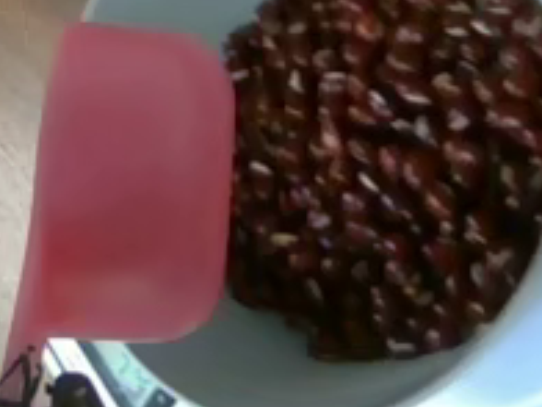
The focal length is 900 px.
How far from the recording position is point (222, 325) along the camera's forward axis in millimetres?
219

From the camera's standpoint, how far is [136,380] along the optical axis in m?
0.290

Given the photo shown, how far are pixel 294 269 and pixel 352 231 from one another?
0.059 ft

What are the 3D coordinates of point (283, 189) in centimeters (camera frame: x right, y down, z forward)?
(0.2, -0.4, 22.1)

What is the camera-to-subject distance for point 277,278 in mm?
223

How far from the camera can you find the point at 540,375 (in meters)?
0.203

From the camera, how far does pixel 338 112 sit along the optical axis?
0.212 m

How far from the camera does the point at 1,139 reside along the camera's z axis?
0.368 metres

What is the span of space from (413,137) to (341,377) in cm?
5.3

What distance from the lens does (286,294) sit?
0.222 m

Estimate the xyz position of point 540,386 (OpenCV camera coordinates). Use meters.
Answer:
(0.051, 0.035, 0.203)

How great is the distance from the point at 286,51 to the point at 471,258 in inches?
2.51

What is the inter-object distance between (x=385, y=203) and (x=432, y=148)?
0.016 m

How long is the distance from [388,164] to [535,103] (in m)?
0.031

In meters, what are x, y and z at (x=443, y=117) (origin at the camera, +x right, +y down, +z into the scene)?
(0.034, -0.018, 0.199)

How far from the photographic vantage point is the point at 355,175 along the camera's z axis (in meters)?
0.209

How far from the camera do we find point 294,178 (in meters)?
0.217

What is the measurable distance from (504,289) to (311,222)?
0.138 feet
